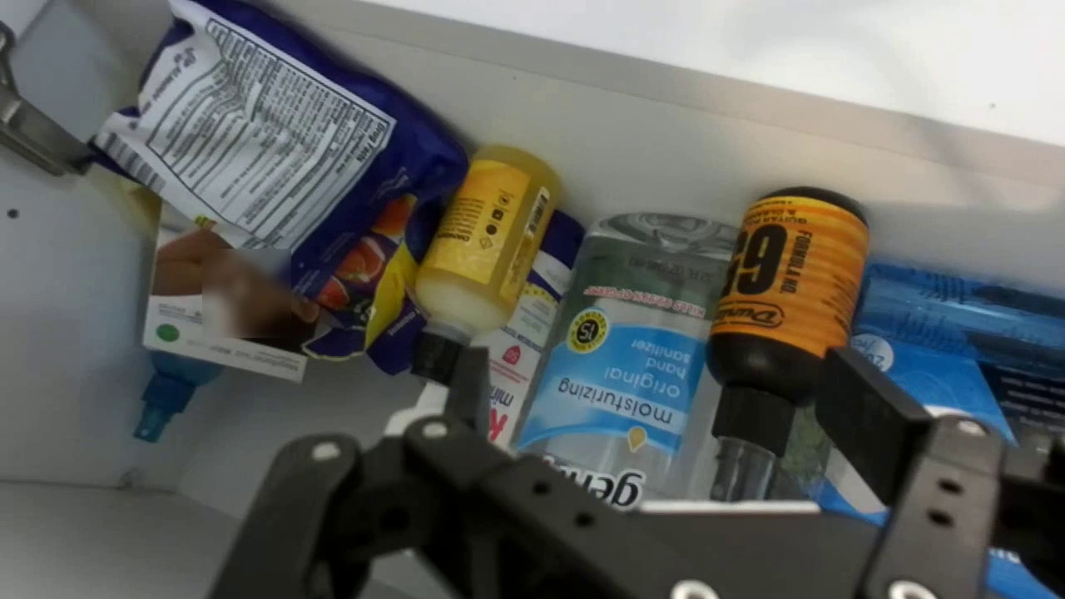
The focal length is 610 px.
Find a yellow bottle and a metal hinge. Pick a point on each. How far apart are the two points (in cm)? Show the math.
Yellow bottle: pixel (497, 215), depth ≈ 27.0 cm
Metal hinge: pixel (38, 140), depth ≈ 27.0 cm
Difference in the image plane ≈ 20.5 cm
Depth difference = 27.0 - 27.0 = 0.0 cm
Distance = √(difference in the image plane² + depth difference²) = √(20.5² + 0.0²) = 20.5 cm
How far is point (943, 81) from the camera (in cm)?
18.5
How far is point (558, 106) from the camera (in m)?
0.247
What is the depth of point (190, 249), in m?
0.356
